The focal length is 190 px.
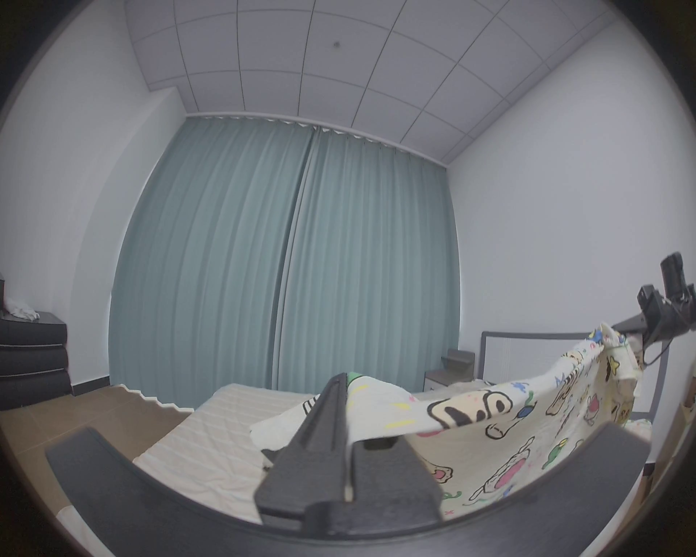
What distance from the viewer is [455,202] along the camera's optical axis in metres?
1.978

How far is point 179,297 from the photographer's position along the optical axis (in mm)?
1164

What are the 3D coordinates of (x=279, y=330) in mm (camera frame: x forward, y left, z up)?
(1298, 494, -383)

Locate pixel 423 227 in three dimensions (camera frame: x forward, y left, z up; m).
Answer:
(1.822, -0.786, 0.525)

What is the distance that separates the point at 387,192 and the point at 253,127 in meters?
1.624

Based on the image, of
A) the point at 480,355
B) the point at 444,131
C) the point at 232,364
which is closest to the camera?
the point at 232,364

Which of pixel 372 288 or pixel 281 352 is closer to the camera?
pixel 281 352

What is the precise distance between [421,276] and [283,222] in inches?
52.35

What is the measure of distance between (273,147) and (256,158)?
8.12 inches

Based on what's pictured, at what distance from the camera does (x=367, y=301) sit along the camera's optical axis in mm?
1539

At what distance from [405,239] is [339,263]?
71.0 cm

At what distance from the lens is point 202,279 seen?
123.5 centimetres

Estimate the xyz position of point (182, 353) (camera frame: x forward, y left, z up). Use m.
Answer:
(1.107, 1.277, -0.583)

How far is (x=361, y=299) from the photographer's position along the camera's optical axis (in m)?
1.527

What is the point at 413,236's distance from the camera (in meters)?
1.768

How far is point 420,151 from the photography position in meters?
1.960

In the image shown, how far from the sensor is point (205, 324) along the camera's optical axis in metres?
1.194

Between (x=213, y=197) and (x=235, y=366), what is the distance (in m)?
1.400

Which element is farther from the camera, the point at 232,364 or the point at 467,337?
the point at 467,337

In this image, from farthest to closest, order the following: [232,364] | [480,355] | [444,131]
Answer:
1. [444,131]
2. [480,355]
3. [232,364]

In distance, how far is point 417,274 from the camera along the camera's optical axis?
1704 mm

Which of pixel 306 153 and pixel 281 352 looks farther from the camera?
pixel 306 153

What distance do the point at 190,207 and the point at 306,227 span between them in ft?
3.481
